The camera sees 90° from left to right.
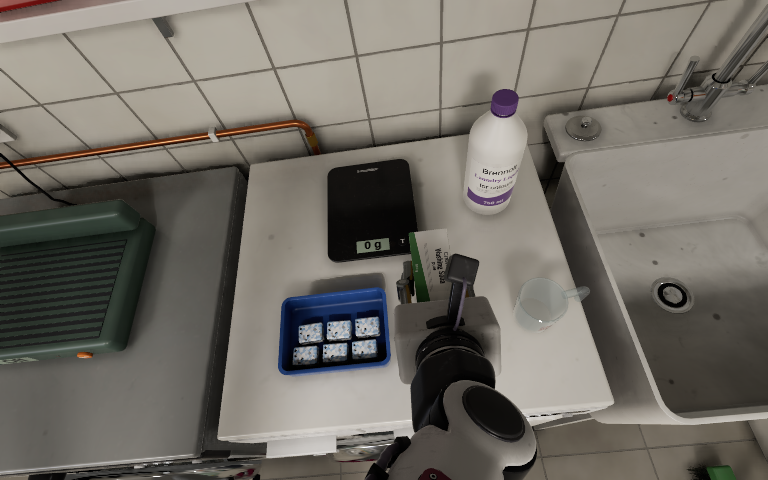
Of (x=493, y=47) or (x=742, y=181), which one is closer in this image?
(x=493, y=47)

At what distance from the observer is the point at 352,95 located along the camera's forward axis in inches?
29.92

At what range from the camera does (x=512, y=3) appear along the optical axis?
625 mm

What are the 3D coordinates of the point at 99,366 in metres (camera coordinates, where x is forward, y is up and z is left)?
(0.677, -0.221, 0.497)

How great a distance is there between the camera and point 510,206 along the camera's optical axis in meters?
0.734

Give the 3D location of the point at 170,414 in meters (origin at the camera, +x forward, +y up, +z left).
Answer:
(0.623, -0.281, 0.343)

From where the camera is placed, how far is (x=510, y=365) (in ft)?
1.964

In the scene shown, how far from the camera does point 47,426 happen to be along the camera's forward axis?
0.637m

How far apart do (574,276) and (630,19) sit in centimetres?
47.2

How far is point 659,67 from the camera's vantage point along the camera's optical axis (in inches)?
29.76

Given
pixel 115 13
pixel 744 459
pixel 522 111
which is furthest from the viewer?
pixel 744 459

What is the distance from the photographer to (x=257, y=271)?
731mm

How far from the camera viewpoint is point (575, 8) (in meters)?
0.640

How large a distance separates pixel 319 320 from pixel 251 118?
436 millimetres

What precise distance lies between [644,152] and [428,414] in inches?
29.78

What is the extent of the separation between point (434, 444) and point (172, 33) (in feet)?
2.301

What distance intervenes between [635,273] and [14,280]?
4.346ft

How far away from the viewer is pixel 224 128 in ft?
2.661

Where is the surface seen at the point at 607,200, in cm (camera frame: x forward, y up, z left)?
(89.8, 9.1, -51.8)

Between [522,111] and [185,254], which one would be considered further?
[522,111]

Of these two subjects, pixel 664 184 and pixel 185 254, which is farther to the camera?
pixel 664 184

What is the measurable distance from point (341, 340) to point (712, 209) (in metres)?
0.969

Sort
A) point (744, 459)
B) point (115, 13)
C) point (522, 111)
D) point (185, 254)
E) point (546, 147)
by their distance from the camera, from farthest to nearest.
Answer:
point (744, 459), point (546, 147), point (522, 111), point (185, 254), point (115, 13)
